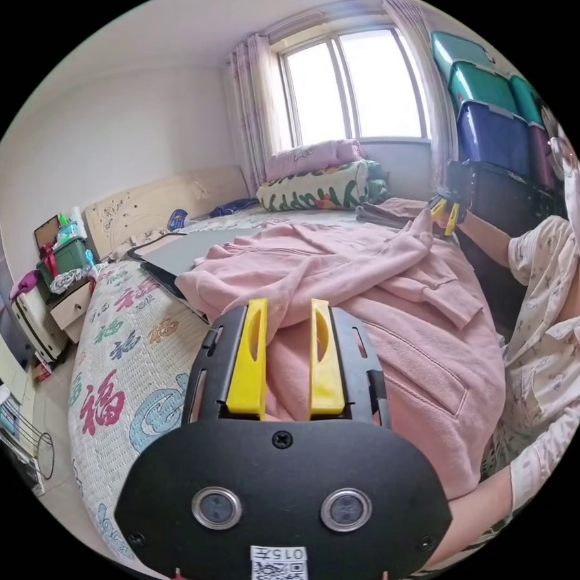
Question: State how much farther from the camera the spot at pixel (214,177) is than the spot at pixel (205,222). Measure in feet. Reply in plain English.
Answer: By about 1.6 ft.

Question: Measure the spot at pixel (153,228) to the spot at pixel (125,312), straight line. Measure in feet. Reply in plain English.
Answer: They're about 6.4 ft apart.

Question: How far into the scene is the spot at pixel (125,312), counting from the camera (feet)? Reply in plain English.
Answer: 1.5 ft, roughly.

Question: Say which is nearer to the lens: the spot at pixel (153,228) or the spot at pixel (212,214). Reply in plain English.
Answer: Pretty sure it's the spot at pixel (153,228).

Question: What is the depth value of the spot at pixel (166,165) (feet)? Reply in plain English.
Answer: Maybe 5.6 ft.

